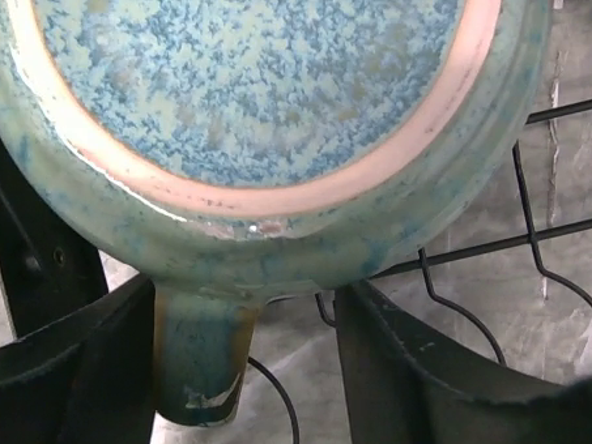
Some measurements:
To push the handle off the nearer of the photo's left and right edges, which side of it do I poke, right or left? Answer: right
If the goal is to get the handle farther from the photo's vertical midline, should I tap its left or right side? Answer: right
